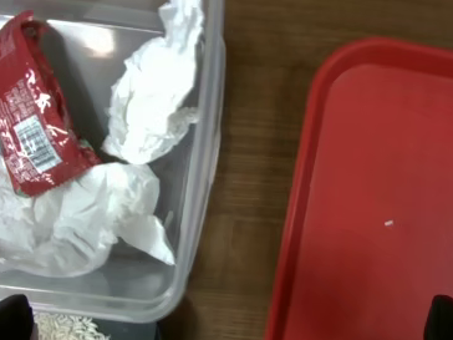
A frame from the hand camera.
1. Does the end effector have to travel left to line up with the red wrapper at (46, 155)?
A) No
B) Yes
B
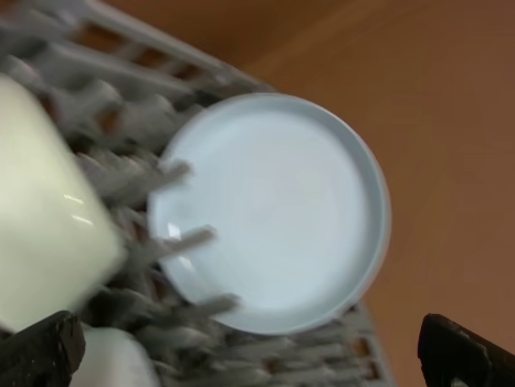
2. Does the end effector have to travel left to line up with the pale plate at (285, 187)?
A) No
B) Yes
A
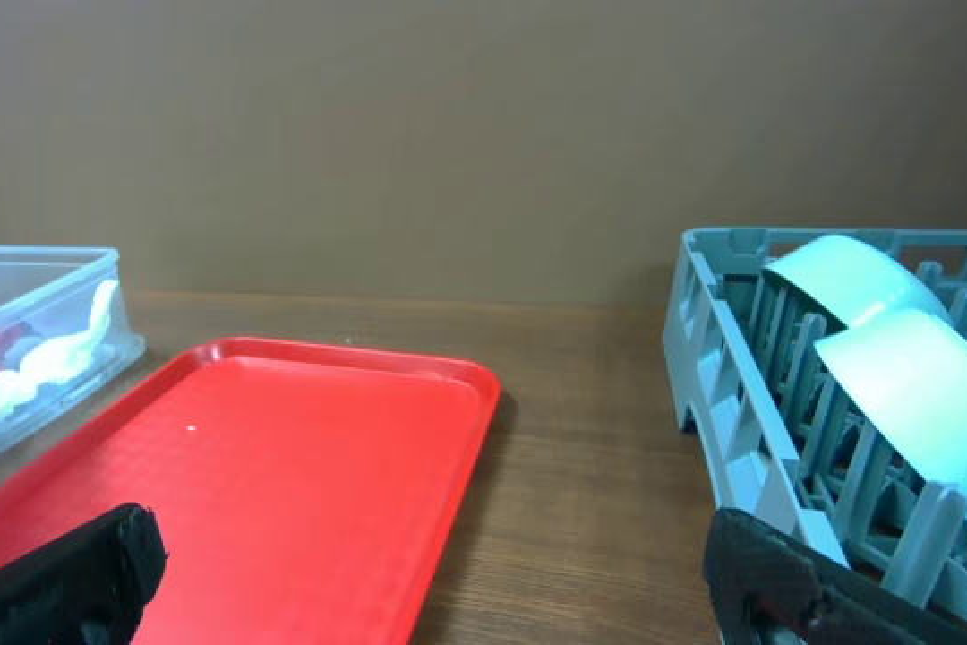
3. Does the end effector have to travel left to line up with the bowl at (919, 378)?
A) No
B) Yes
A
